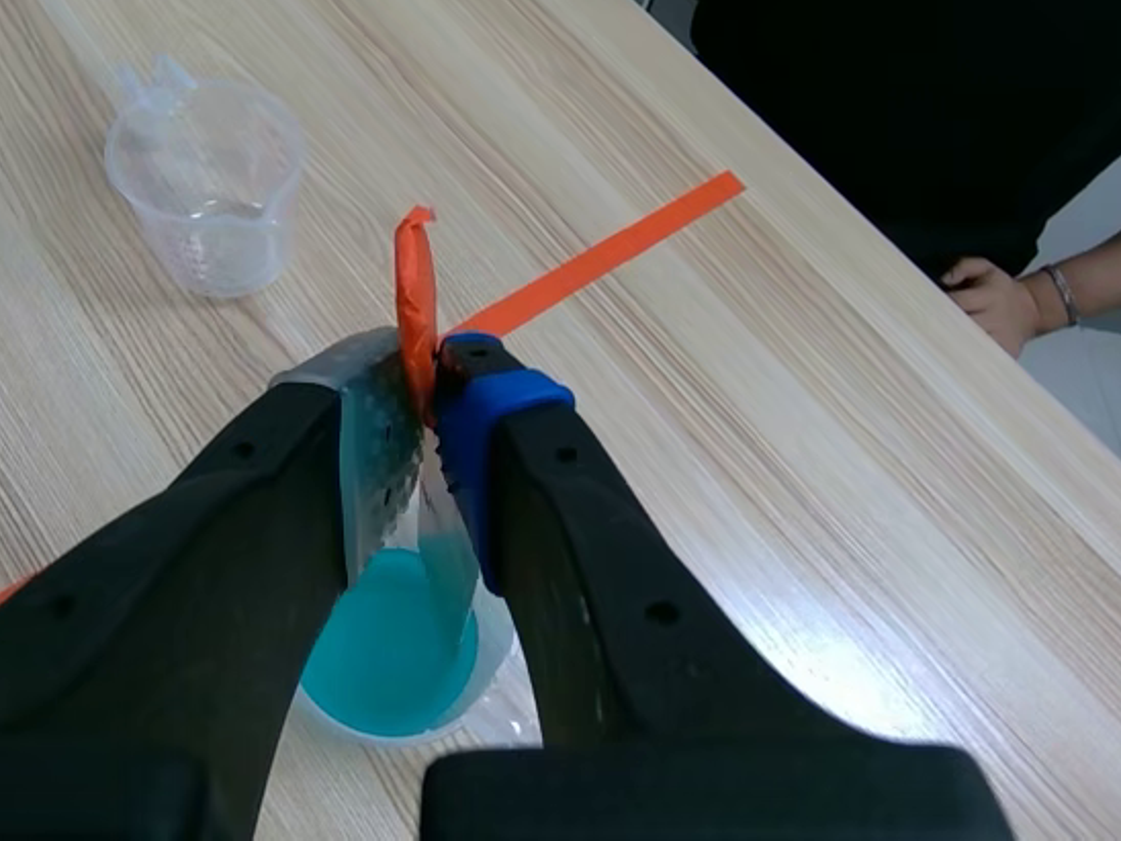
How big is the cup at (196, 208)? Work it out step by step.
True size ~ 11.0 cm
Edge pixels: (185, 286), (215, 80)
Size in pixels = sqrt((215 - 185)**2 + (286 - 80)**2) = 208 px
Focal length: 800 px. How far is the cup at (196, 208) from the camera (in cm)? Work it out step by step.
Depth = focal length * true size / size in pixels = 800 * 11.0 / 208 = 42.3 cm
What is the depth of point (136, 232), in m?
0.457
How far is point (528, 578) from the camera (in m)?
0.091
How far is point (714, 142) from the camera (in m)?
0.583
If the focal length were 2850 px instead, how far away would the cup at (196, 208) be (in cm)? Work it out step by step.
Depth = focal length * true size / size in pixels = 2850 * 11.0 / 208 = 150.7 cm
